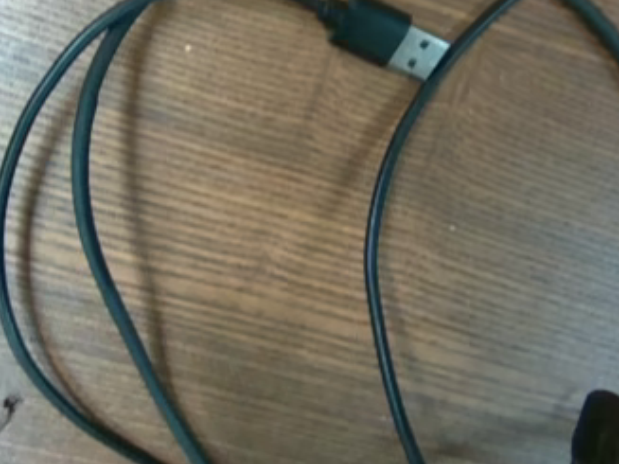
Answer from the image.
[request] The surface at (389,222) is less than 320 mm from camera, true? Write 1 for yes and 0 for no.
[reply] 1
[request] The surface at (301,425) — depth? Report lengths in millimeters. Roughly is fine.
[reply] Approximately 184 mm.
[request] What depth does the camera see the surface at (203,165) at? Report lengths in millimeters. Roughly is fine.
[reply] Its depth is about 165 mm.
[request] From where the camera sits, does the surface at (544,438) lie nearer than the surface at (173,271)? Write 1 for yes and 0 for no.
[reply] 0
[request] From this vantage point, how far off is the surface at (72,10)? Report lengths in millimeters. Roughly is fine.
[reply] About 152 mm.
